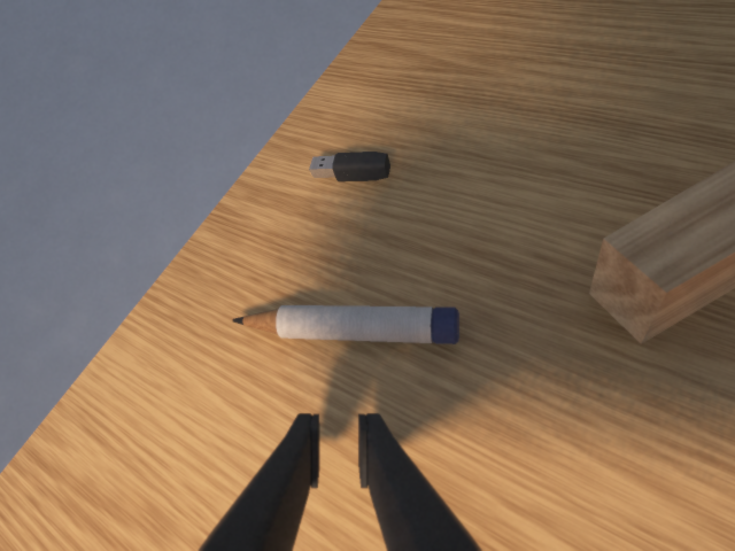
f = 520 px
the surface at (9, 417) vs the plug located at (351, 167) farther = surface at (9, 417)
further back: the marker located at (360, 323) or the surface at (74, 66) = surface at (74, 66)
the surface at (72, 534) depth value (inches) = 7.1
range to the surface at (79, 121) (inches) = 70.8
